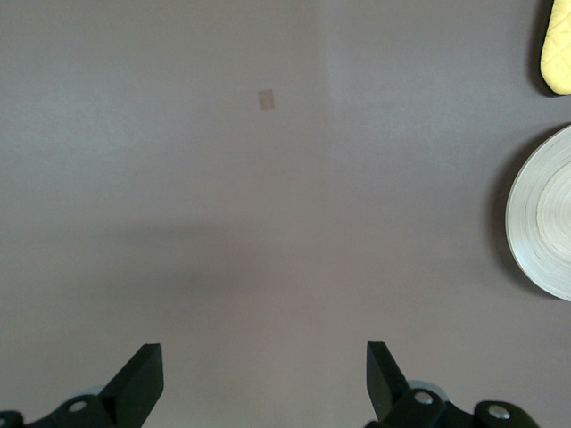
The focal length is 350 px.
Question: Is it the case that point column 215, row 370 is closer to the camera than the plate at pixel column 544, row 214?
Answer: No

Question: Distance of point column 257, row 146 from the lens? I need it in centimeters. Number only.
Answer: 56.6

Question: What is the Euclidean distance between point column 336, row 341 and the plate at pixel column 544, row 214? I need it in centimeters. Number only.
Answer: 39.9

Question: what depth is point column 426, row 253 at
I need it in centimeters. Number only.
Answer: 58.3

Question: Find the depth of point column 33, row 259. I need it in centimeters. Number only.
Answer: 61.6

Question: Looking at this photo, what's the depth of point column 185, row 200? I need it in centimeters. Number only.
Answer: 58.5

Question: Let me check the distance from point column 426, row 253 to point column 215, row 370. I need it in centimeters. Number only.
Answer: 43.2

